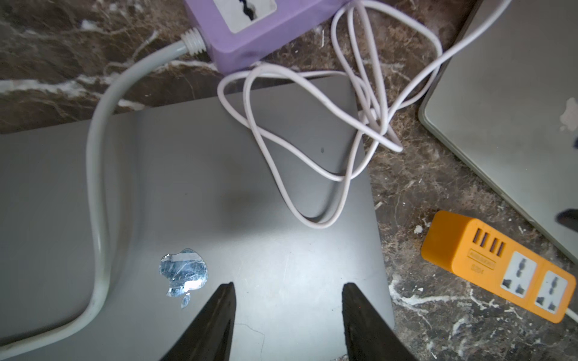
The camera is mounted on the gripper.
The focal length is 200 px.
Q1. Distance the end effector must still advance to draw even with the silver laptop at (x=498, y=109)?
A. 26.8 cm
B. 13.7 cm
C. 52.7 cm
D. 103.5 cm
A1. B

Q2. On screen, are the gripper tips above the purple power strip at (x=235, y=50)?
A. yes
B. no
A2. B

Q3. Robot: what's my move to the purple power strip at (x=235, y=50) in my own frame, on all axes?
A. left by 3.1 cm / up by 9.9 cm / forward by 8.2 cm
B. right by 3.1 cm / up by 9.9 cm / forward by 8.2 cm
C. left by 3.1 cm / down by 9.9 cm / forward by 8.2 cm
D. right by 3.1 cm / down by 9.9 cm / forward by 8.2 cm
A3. A

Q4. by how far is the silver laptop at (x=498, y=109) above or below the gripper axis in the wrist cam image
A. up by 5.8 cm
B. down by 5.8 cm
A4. A

